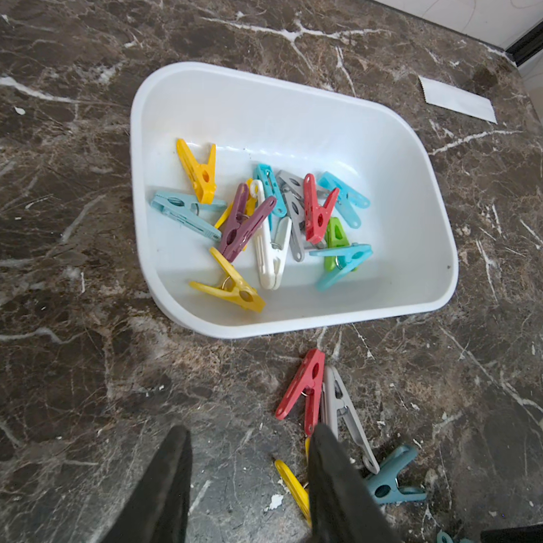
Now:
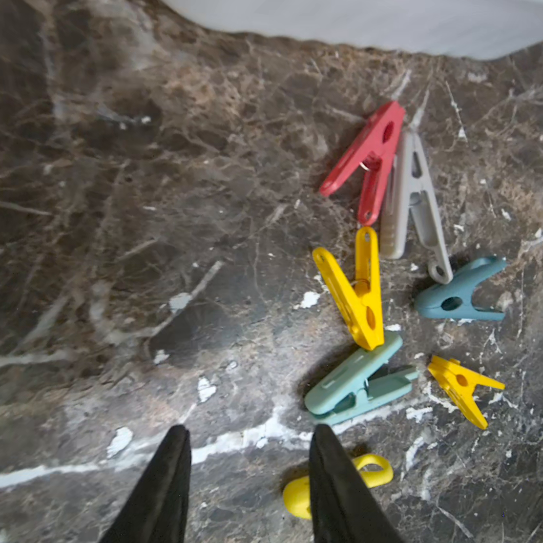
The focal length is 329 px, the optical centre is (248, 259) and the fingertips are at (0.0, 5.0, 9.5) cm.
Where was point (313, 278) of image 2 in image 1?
[277, 482]
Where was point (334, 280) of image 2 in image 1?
[291, 484]
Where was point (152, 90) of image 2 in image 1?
[166, 368]
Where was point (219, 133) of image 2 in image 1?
[207, 387]
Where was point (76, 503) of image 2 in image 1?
out of view
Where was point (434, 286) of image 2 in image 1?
[369, 476]
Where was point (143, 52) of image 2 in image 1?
[161, 346]
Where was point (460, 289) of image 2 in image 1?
[387, 477]
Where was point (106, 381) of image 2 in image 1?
out of view
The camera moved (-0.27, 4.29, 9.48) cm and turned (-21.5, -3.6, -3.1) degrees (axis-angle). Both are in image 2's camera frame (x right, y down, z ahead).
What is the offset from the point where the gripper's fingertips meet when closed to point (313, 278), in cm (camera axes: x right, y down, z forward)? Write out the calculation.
In image 1: (277, 482)
Lens distortion: small, but non-square pixels can throw off triangulation
Depth ≈ 16.2 cm
Right of the camera = (x − centre x) × depth / focal length = (313 − 248) × 16.2 / 329 = 3.2 cm
Down from the camera = (y − centre y) × depth / focal length = (278 − 259) × 16.2 / 329 = 0.9 cm
From the fingertips = (right, down, depth) − fingertips = (3.2, 0.9, 16.2) − (0.0, 5.0, 9.5) = (3.2, -4.1, 6.7) cm
Would closing now pinch that exact spot? no
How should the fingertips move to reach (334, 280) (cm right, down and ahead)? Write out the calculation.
In image 1: (291, 484)
Lens distortion: small, but non-square pixels can throw off triangulation
Depth ≈ 15.4 cm
Right of the camera = (x − centre x) × depth / focal length = (334 − 248) × 15.4 / 329 = 4.0 cm
Down from the camera = (y − centre y) × depth / focal length = (280 − 259) × 15.4 / 329 = 1.0 cm
From the fingertips = (right, down, depth) − fingertips = (4.0, 1.0, 15.4) − (0.0, 5.0, 9.5) = (4.0, -4.0, 5.9) cm
Would closing now pinch that exact spot? no
